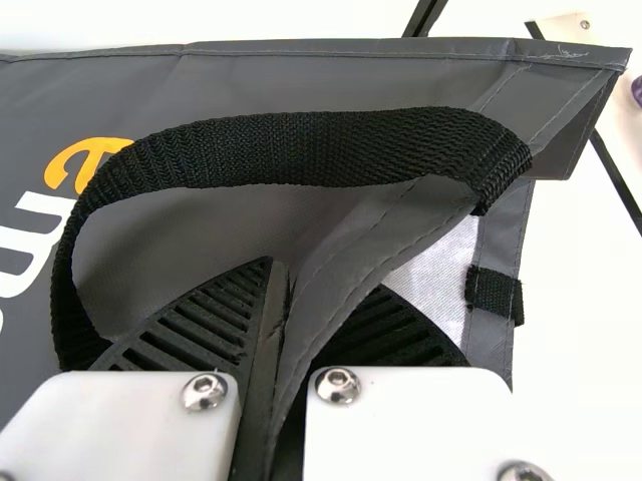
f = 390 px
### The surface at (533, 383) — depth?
Approximately 38.7 cm.

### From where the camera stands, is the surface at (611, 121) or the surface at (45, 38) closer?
The surface at (45, 38).

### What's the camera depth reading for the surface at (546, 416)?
Approximately 38.1 cm.

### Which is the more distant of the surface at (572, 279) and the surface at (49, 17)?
The surface at (572, 279).

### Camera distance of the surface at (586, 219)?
Approximately 45.2 cm.

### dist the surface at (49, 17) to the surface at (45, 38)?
Approximately 2.1 cm.

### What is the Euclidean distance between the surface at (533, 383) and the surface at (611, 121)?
Approximately 35.2 cm.

